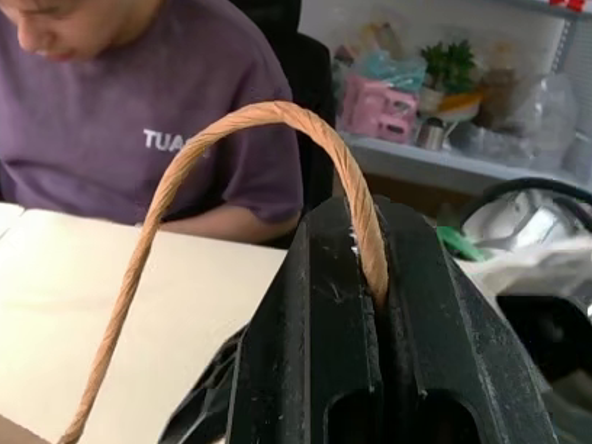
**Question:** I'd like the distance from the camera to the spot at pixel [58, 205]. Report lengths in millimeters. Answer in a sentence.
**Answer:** By my estimate, the spot at pixel [58, 205] is 824 millimetres from the camera.

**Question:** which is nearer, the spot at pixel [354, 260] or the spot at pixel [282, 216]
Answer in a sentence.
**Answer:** Comparing how far the spot at pixel [354, 260] and the spot at pixel [282, 216] are from the camera, the nearer is the spot at pixel [354, 260].

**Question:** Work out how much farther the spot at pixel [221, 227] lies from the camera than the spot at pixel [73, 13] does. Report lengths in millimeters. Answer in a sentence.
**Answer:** Depth-wise, the spot at pixel [221, 227] exceeds the spot at pixel [73, 13] by 196 millimetres.

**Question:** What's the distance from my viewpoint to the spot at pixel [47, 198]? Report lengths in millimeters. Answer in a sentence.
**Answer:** In this image, the depth of the spot at pixel [47, 198] is roughly 825 millimetres.

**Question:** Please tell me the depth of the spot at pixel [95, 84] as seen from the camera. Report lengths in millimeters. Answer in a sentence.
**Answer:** The distance from the camera to the spot at pixel [95, 84] is 725 millimetres.

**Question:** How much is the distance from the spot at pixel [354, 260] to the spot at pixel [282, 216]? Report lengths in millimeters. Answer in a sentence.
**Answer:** A string stretched from the spot at pixel [354, 260] to the spot at pixel [282, 216] would measure 738 millimetres.

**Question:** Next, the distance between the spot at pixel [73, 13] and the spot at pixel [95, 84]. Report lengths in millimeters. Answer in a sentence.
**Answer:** The segment joining the spot at pixel [73, 13] and the spot at pixel [95, 84] has a length of 146 millimetres.

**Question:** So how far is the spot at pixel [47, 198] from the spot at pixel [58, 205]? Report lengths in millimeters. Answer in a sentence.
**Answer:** As the crow flies, the spot at pixel [47, 198] to the spot at pixel [58, 205] is 21 millimetres.

